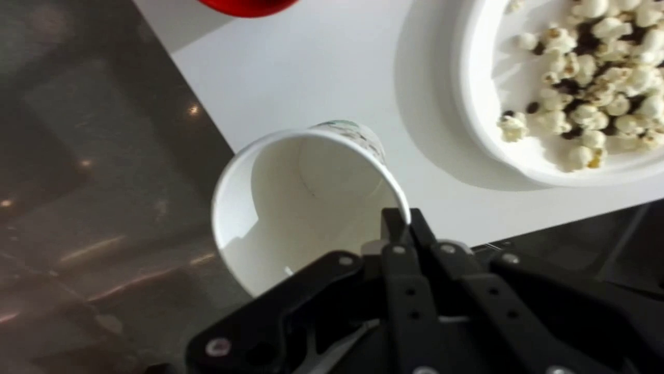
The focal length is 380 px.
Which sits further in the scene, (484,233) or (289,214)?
(484,233)

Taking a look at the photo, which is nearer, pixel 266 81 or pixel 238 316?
pixel 238 316

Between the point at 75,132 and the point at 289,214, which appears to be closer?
the point at 289,214

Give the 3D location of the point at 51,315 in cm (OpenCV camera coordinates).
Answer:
(-134.2, 59.6, 180.3)

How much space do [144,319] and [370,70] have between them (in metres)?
1.83

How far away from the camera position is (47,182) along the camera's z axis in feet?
4.54

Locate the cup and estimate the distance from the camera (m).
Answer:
(311,208), 0.242 m

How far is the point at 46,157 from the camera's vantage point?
4.344ft

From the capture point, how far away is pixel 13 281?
5.590 ft

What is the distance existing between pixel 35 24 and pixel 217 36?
115.4 centimetres

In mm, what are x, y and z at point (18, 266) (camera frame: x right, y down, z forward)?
(-1363, 333, 1645)

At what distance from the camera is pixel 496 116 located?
0.30 metres

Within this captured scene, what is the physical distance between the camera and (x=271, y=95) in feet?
1.06

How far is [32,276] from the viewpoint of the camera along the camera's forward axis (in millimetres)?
1668

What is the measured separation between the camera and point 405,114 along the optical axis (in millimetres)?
317

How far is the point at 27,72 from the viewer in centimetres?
117.0

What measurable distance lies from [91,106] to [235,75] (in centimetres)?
113.5

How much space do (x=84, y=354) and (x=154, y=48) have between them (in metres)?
1.70
